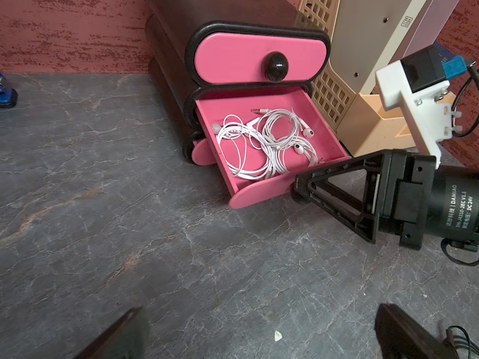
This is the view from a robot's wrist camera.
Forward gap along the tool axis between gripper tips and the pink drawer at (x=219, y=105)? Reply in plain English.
Along the tool axis, the pink drawer at (x=219, y=105) sits beyond the tool tip by 25.9 centimetres.
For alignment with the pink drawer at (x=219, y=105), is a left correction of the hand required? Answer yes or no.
Yes
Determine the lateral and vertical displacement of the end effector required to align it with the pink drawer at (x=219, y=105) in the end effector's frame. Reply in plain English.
To center the pink drawer at (x=219, y=105) on the tool axis, the gripper moves 5.6 centimetres left and 2.9 centimetres up.
